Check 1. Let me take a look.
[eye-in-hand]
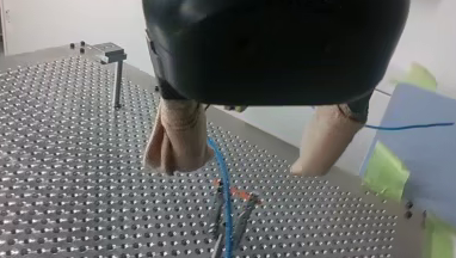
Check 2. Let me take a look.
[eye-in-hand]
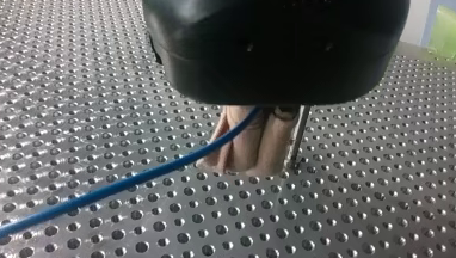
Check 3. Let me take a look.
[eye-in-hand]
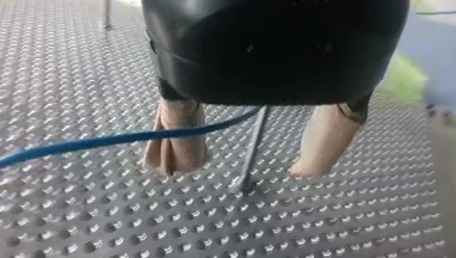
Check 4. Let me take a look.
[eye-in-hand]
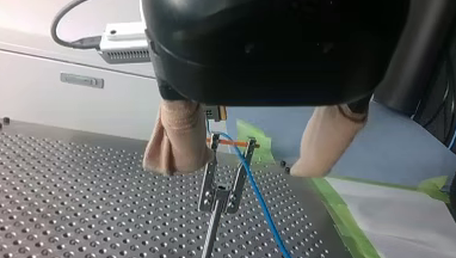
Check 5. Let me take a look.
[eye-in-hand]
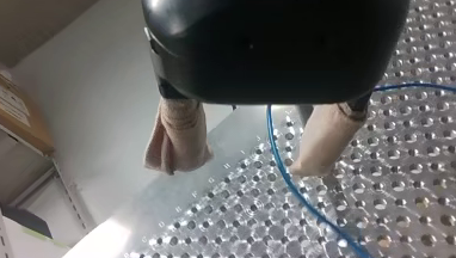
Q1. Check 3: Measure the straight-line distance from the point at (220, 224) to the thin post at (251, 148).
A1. approximately 0.065 metres

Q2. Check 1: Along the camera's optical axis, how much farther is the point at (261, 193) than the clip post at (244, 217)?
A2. approximately 0.261 metres

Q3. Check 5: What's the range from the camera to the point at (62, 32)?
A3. approximately 2.210 metres

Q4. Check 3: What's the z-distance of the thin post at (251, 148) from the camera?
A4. approximately 0.295 metres

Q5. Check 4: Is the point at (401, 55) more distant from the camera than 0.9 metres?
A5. yes

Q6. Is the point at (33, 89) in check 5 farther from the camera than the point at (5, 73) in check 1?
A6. yes

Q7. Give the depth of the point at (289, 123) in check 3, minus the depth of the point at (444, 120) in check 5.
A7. 0.144 metres

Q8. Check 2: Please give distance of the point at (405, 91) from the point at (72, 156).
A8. approximately 0.394 metres

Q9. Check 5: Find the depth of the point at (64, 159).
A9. approximately 1.509 metres

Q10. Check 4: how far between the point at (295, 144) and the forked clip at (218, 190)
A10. approximately 0.590 metres

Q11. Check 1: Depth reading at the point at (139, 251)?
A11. approximately 0.410 metres

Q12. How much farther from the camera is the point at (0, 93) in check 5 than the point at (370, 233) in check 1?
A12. 0.955 metres

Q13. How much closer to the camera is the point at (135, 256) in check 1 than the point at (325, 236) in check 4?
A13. 0.074 metres

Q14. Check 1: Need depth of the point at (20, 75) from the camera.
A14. approximately 0.674 metres

